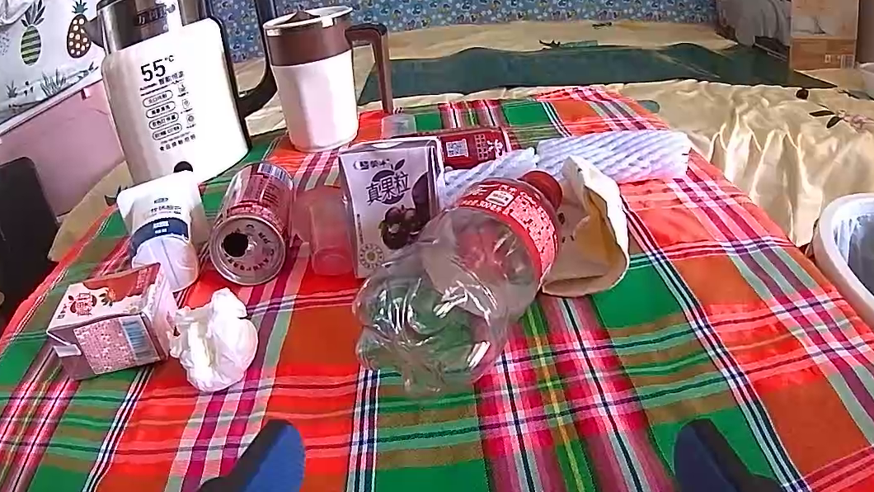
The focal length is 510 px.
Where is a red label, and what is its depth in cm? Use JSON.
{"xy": [508, 200], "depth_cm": 23.2}
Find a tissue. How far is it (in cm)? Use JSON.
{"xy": [215, 341], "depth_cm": 20.6}
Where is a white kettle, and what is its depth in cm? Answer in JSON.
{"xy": [178, 106], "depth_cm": 39.9}
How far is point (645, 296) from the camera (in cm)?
25.8
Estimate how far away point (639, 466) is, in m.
0.175
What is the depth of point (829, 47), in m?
1.096
